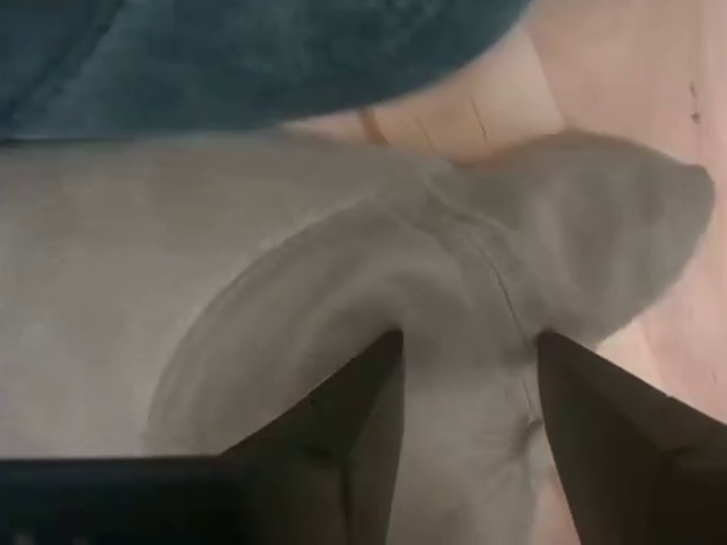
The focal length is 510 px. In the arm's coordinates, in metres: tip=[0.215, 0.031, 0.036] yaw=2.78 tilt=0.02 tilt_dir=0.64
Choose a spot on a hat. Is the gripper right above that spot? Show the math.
Hat: pixel (75, 61)
Going straight down, the gripper lands at: (474, 309)
Offset right in the picture: about -0.087 m
Offset up in the picture: about 0.059 m
Picture right, in the arm's axes = (cos(yaw), sin(yaw)) = (cos(2.78), sin(2.78)) = (-0.935, 0.354)
Picture up, in the arm's axes = (-sin(yaw), cos(yaw)) = (-0.354, -0.935)
Move = offset right * picture right + offset up * picture up = -0.087 * (-0.935, 0.354) + 0.059 * (-0.354, -0.935) = (0.060, -0.086) m
New position = tip + move = (0.215, 0.031) + (0.060, -0.086) = (0.275, -0.055) m
Distance to move = sqrt(0.060^2 + (-0.086)^2) = 0.105 m
Lined up (within 0.02 m)? 0.105 >= 0.02, so no
